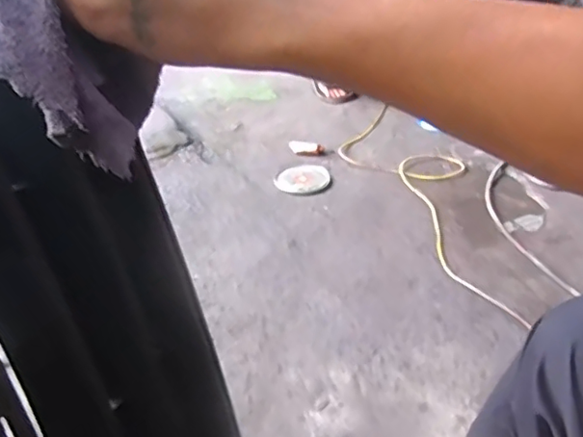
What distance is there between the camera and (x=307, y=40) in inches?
10.46

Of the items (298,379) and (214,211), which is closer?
(298,379)

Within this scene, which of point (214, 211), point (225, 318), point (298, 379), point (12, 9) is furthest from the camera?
point (214, 211)

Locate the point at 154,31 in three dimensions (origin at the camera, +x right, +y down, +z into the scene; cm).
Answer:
(-6.4, -8.8, 27.1)

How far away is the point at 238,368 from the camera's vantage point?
1072 mm

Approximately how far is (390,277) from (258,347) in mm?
346

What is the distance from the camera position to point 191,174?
162.2 centimetres

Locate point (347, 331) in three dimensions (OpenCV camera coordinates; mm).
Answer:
(113, 229, 1151)

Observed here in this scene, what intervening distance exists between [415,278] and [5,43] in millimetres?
1099

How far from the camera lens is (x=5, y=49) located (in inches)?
10.41

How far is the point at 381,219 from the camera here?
1.43 meters

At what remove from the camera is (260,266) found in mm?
1314

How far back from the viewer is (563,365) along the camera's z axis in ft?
1.55

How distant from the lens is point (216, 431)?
409mm

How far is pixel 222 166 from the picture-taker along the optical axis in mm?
1682

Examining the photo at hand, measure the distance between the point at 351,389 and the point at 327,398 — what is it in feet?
0.16

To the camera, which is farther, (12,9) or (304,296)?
(304,296)

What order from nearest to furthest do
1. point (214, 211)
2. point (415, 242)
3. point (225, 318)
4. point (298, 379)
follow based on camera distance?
1. point (298, 379)
2. point (225, 318)
3. point (415, 242)
4. point (214, 211)

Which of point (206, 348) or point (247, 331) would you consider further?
point (247, 331)

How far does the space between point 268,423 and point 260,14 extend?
2.845 ft

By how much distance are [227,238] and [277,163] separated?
33.5cm

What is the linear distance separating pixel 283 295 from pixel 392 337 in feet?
0.81

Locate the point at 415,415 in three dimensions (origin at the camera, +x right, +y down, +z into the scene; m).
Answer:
(0.219, 0.348, 0.999)
